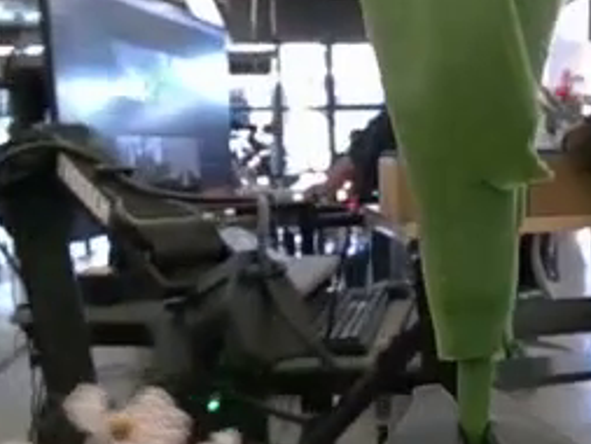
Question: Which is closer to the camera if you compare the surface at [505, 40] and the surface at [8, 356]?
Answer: When the surface at [505, 40] and the surface at [8, 356] are compared by distance to the camera, the closer is the surface at [505, 40].

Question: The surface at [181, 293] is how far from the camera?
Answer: From the lens, the surface at [181, 293] is about 21.3 inches away.

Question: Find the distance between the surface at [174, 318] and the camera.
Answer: From the lens, the surface at [174, 318] is about 20.9 inches away.

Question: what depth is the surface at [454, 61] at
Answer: The z-distance from the camera to the surface at [454, 61] is 3.2 inches.

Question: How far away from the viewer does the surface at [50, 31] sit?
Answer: The surface at [50, 31] appears at a camera distance of 46.6 inches.

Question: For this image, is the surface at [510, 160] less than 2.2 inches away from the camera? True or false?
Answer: False.

